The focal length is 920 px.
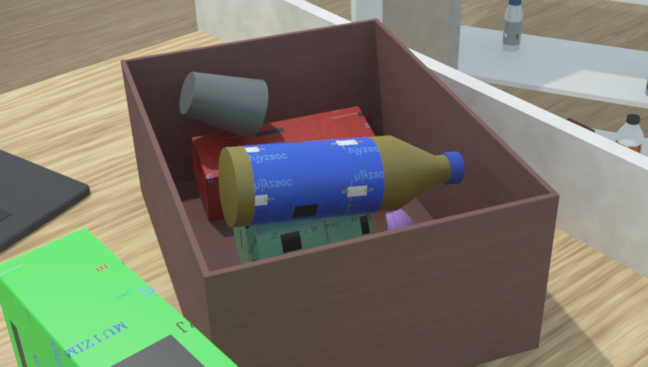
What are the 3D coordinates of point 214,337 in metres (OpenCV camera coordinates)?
(-0.085, 0.119, 0.712)

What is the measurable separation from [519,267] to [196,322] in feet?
0.920

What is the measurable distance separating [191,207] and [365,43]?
0.280m

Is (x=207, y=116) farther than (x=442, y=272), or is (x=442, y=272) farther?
(x=207, y=116)

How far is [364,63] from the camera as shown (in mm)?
1097

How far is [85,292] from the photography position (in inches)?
19.26

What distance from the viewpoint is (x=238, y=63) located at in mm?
1041

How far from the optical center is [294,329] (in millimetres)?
737

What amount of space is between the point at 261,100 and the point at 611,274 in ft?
1.335

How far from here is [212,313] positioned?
2.296 feet

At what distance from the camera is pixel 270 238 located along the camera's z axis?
2.732 ft

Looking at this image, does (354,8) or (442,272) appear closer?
(442,272)

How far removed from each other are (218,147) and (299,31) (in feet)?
0.538

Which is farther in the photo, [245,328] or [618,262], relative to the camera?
[618,262]

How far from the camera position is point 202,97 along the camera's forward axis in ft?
3.159

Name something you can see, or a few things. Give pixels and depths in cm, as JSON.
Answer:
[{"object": "cup", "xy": [225, 102], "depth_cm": 97.1}]

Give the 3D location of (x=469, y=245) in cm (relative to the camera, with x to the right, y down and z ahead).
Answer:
(11.9, 5.1, 75.4)

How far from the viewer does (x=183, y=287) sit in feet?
2.744
